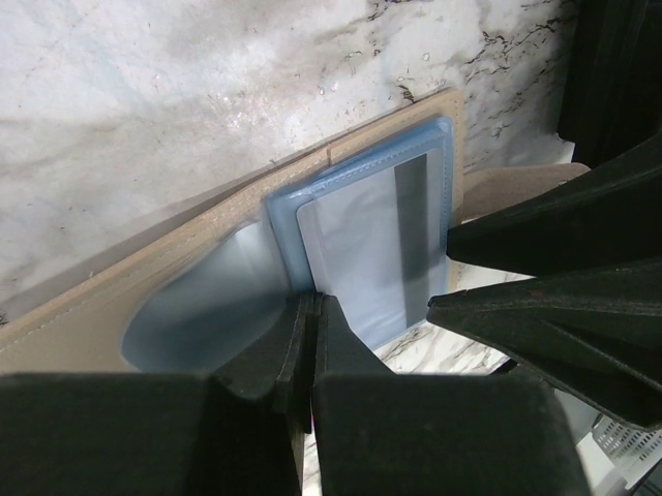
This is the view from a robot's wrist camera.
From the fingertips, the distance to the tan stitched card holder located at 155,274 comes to 5.8 cm.
